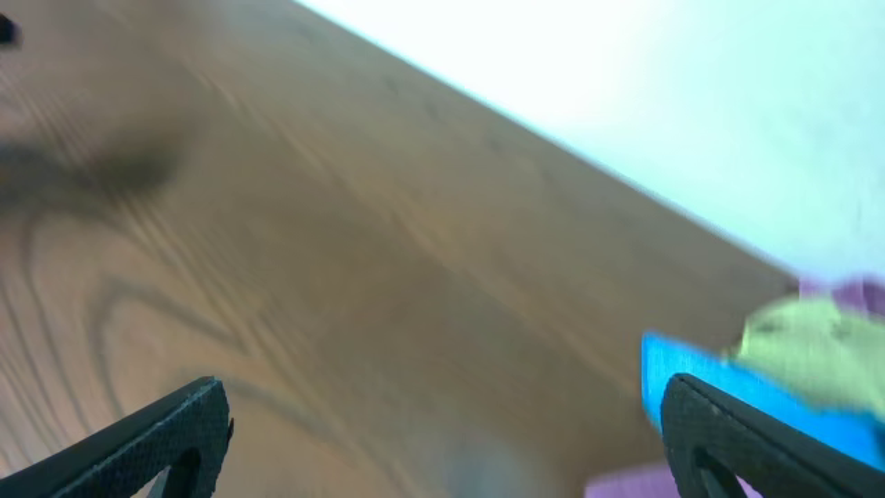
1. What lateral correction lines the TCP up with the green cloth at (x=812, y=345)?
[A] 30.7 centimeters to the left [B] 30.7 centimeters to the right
[B] 30.7 centimeters to the right
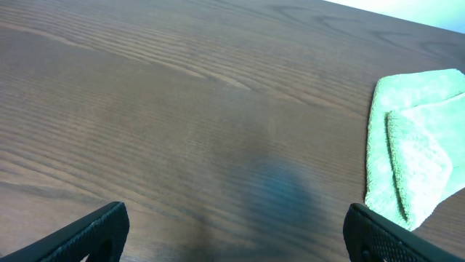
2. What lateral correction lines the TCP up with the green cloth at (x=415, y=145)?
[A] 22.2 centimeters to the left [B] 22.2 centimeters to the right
[B] 22.2 centimeters to the right
